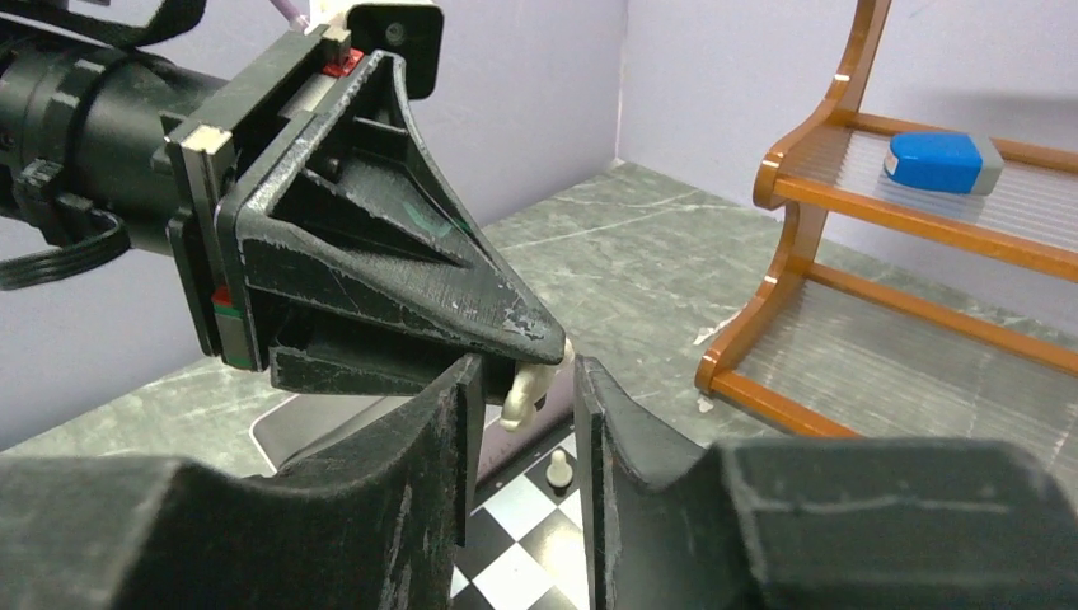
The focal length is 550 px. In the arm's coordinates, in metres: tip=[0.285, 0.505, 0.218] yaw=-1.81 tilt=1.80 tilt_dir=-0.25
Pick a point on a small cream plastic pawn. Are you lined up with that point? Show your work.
Small cream plastic pawn: at (559, 470)
Going straight down, the gripper lands at: (527, 371)
Offset right in the image ≈ 0.003 m
Offset up in the image ≈ 0.102 m (as if seen from straight overhead; perspective puts the point's pixel below the landing spot)
Image right, in the arm's axes = (cos(yaw), sin(yaw)) = (cos(-1.81), sin(-1.81)) = (-0.237, -0.972)
Image up, in the arm's axes = (-sin(yaw), cos(yaw)) = (0.972, -0.237)
Move = offset right × image right + offset up × image up = 0.003 × (-0.237, -0.972) + 0.102 × (0.972, -0.237) = (0.098, -0.027) m
Target = tip + move = (0.285, 0.505) + (0.098, -0.027) = (0.383, 0.478) m
Distance to move = √(0.098² + (-0.027)²) = 0.102 m
Lined up (within 0.02 m)? 0.102 ≥ 0.02, so no
